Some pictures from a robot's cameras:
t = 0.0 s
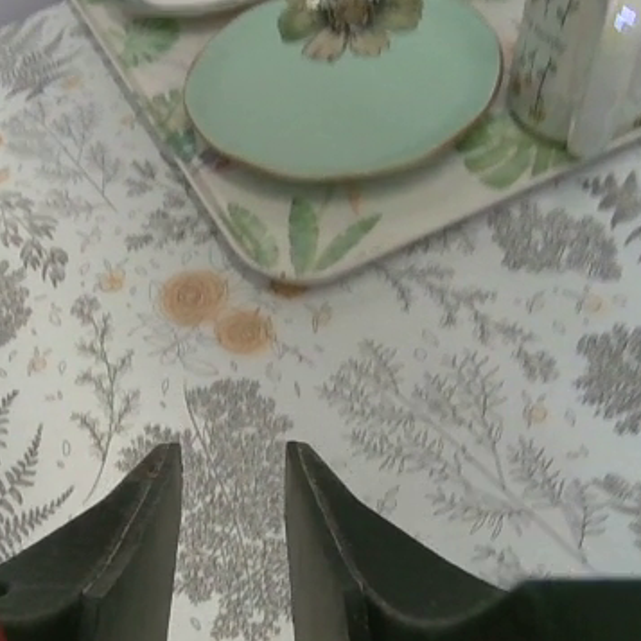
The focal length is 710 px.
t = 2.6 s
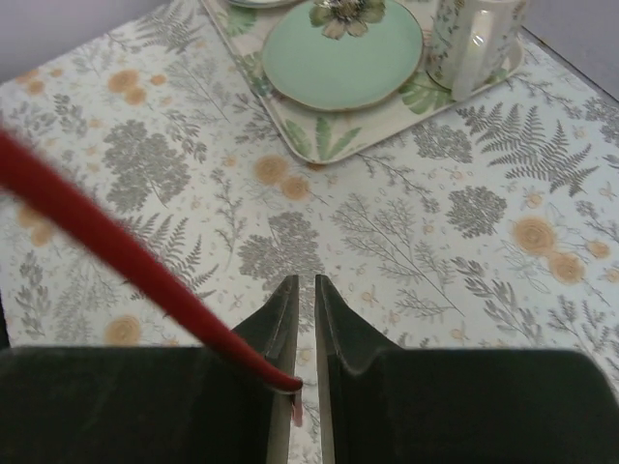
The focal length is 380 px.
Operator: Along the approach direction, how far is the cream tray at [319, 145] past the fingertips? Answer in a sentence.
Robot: The approach depth from the fingertips to the cream tray at [319, 145] is about 28.6 cm.
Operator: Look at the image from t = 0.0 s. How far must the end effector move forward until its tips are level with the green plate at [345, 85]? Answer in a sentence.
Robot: The fingertips would draw even with the green plate at [345, 85] after a forward move of 35.6 cm.
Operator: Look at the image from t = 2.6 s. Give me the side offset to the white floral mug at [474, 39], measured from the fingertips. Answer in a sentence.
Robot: The side-to-side move that centers the gripper on the white floral mug at [474, 39] is 15.3 cm right.
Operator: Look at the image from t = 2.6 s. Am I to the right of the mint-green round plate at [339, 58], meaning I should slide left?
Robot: no
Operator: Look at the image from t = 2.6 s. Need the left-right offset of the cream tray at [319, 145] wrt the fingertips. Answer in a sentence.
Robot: The lateral shift required before the jaws line up with the cream tray at [319, 145] is 1.1 cm right.
